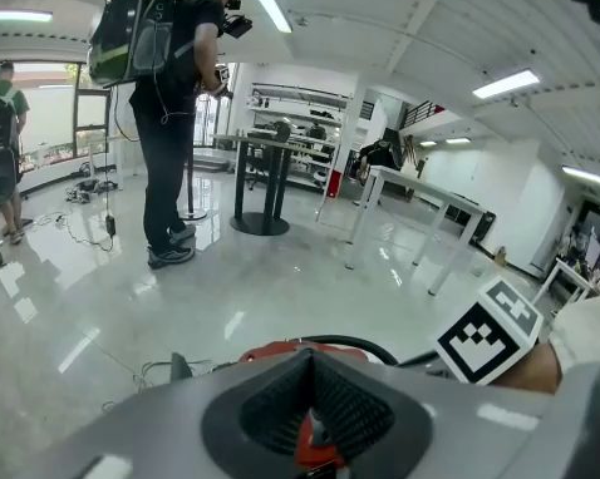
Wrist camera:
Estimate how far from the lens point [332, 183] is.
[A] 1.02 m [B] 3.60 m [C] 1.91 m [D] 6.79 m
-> B
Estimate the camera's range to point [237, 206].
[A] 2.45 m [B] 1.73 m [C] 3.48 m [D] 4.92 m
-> B
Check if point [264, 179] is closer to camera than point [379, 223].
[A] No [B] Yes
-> A
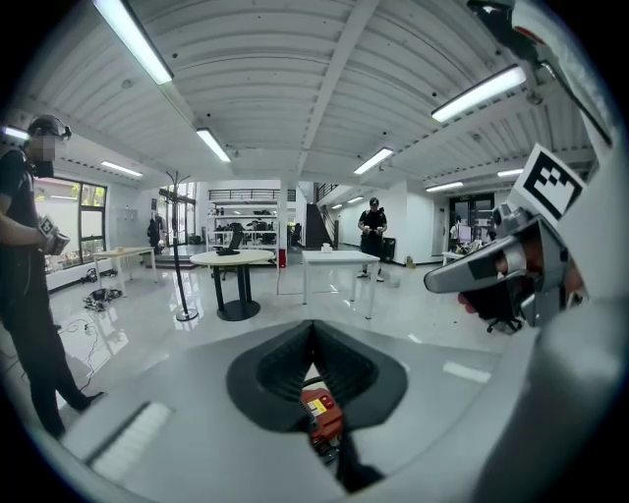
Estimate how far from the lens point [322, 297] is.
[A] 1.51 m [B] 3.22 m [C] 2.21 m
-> C
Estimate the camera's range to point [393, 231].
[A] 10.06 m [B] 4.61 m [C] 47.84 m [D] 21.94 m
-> B
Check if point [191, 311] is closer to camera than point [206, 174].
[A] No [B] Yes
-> B
